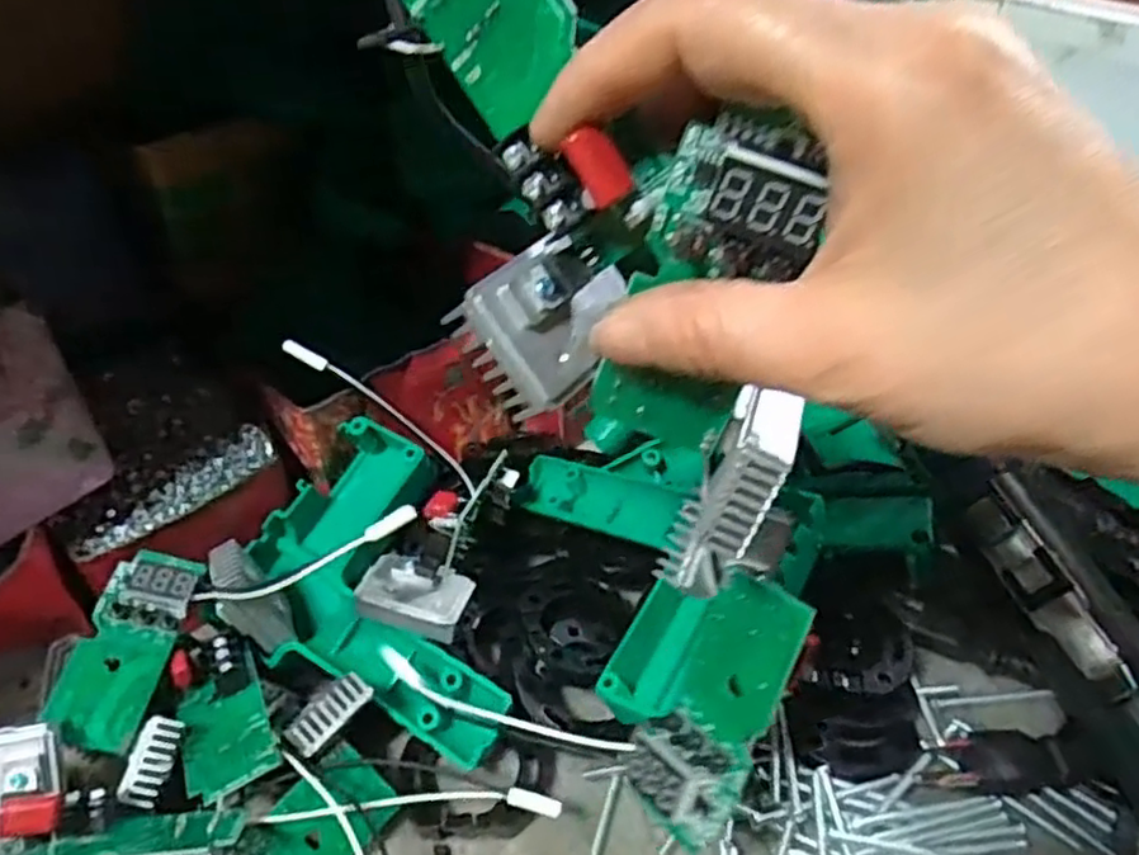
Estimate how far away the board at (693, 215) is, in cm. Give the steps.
Edges: (445, 323), (802, 127)
Actual size ≈ 8.7 cm
Size in the image = √((802 − 445)² + (323 − 127)²) = 407 px
Focal length ≈ 830 px
Distance from the camera = focal length × actual size ÷ size in the image = 830 × 8.7 ÷ 407 = 17.7 cm
